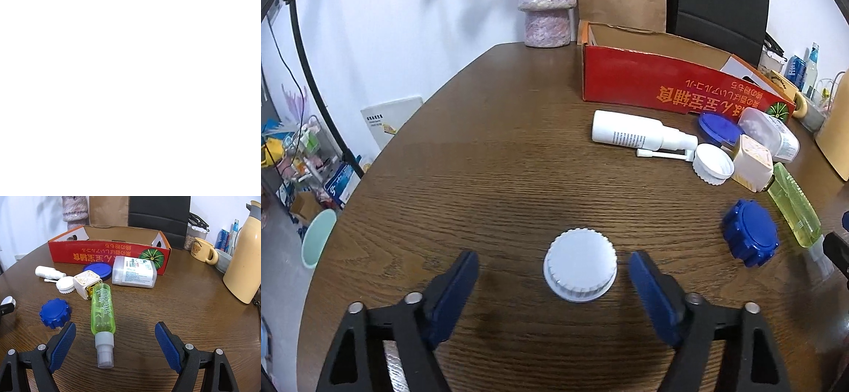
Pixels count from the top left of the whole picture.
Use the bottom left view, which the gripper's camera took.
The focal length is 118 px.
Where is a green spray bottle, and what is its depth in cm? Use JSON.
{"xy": [102, 308], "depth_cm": 15.4}
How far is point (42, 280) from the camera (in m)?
0.254
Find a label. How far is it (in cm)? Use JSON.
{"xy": [133, 273], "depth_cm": 20.8}
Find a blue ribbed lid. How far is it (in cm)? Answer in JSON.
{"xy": [55, 312], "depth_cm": 16.0}
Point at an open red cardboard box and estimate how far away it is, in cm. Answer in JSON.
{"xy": [98, 256], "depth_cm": 27.5}
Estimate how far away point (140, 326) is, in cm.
16.6
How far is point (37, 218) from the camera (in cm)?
59.5
